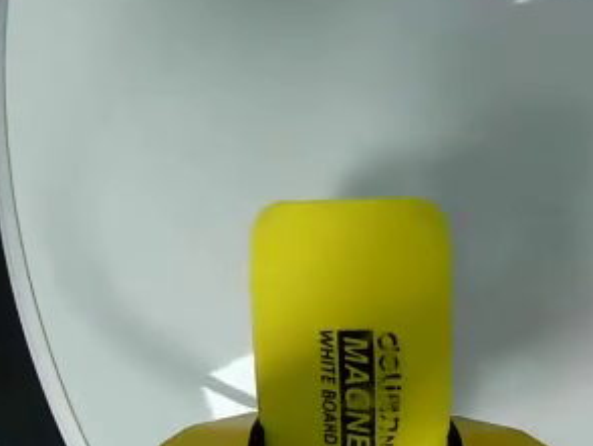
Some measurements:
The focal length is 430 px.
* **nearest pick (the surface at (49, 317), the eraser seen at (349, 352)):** The eraser seen at (349, 352)
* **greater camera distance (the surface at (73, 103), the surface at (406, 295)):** The surface at (73, 103)
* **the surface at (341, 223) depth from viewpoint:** 9.6cm
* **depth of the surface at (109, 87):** 20.2cm
